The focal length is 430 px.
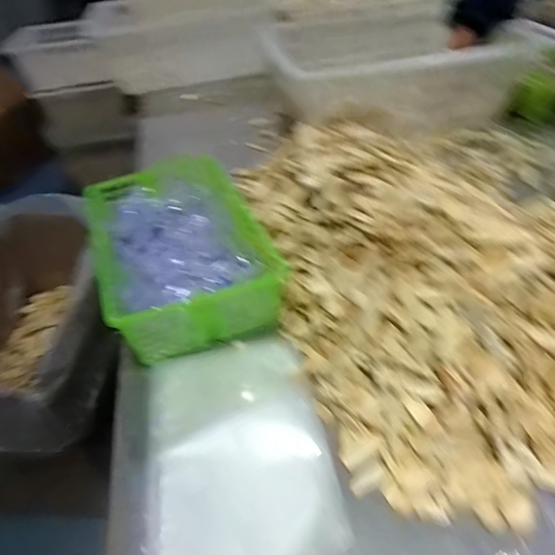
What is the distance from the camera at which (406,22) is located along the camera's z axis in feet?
3.381

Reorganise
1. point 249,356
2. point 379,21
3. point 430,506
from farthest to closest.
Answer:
point 379,21, point 249,356, point 430,506

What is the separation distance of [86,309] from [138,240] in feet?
0.704

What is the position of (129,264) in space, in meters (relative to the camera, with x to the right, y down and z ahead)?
(-0.230, -0.020, 0.670)

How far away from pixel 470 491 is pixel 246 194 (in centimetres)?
52.4

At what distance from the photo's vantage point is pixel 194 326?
0.557m

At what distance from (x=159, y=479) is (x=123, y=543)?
0.062m

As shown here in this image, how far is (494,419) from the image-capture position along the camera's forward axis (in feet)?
1.416

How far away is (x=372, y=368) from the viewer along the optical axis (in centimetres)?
47.7

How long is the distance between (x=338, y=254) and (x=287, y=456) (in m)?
0.242

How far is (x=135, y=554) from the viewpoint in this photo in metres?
0.386

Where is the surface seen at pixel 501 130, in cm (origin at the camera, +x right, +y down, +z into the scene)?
(50.0, -32.9, 96.1)

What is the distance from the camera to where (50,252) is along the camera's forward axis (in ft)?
3.956

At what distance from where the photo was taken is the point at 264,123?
110.1 cm

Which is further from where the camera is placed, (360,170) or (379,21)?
(379,21)

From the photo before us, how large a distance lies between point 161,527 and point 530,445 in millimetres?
372

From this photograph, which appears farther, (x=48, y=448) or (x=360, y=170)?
(x=48, y=448)

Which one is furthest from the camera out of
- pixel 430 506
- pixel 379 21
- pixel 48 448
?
pixel 379 21

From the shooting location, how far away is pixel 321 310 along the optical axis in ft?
1.754

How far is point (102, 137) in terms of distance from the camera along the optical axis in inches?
84.88

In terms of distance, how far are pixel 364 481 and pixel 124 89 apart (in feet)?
7.559

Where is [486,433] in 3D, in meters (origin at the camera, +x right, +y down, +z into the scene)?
(0.210, 0.157, 0.432)

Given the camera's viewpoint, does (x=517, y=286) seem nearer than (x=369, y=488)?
No
